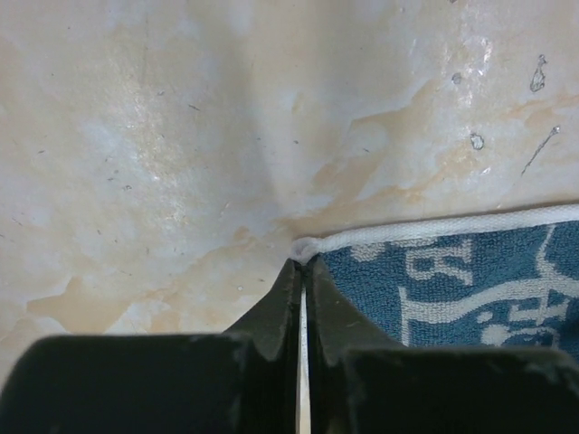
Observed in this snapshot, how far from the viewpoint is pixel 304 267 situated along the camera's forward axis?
13.4 centimetres

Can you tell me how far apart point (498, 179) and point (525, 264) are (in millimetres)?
39

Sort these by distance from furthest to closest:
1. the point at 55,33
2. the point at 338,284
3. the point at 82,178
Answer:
1. the point at 338,284
2. the point at 82,178
3. the point at 55,33

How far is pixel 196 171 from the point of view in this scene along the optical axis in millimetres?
133

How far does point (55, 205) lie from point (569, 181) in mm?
181

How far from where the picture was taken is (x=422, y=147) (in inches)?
5.00

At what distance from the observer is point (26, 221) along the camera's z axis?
5.66 inches

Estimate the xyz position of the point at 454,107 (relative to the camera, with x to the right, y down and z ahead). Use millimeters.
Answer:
(52, -35, 120)

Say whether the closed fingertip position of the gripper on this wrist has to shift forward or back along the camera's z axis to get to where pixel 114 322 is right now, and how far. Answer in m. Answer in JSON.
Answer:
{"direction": "forward", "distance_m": 0.020}

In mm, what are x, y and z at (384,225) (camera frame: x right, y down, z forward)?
(35, 3, 142)

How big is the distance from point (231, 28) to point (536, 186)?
0.114 metres

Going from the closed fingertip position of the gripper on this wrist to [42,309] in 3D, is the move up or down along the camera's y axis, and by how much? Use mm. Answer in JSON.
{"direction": "down", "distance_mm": 19}

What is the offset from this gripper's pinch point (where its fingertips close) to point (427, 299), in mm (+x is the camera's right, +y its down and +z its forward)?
(50, 14, 7)

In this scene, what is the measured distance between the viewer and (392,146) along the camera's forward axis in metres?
0.127

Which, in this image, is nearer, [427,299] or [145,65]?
[145,65]

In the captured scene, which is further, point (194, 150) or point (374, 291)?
point (374, 291)

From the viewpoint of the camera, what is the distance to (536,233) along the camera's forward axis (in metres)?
0.140

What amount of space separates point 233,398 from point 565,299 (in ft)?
0.560

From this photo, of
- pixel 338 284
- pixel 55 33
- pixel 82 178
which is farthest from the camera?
pixel 338 284

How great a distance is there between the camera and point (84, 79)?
118 millimetres

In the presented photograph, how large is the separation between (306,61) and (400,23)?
0.094 feet

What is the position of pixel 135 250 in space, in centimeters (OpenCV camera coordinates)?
(-5.8, 1.2, 14.9)

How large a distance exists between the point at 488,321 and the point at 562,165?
69 mm

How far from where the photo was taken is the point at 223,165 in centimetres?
13.2

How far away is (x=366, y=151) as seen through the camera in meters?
0.128

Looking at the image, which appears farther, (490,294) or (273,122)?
(490,294)

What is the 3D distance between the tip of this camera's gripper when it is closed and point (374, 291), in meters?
0.031
